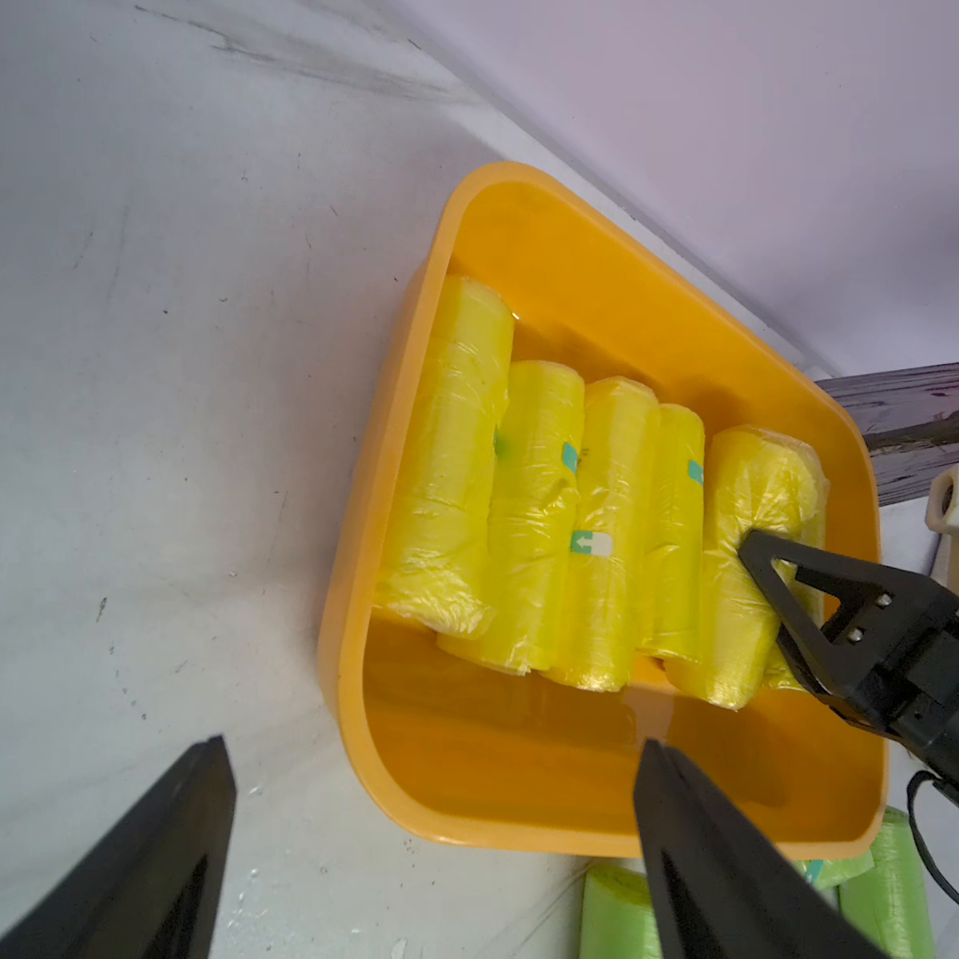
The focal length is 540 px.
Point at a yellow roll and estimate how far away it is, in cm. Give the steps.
Position in the image: (432, 577)
Endpoints: (430, 627), (488, 288)
Span in pixels = sqrt((488 - 430)^2 + (627 - 288)^2) = 344 px
Real span ≈ 13.3 cm
Distance from the camera = focal length * real span / span in pixels = 540 * 13.3 / 344 = 20.9 cm
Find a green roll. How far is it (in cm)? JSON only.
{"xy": [880, 897], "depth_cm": 36.6}
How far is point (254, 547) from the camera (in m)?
0.216
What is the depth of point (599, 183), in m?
0.403
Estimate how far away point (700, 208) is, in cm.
41.5
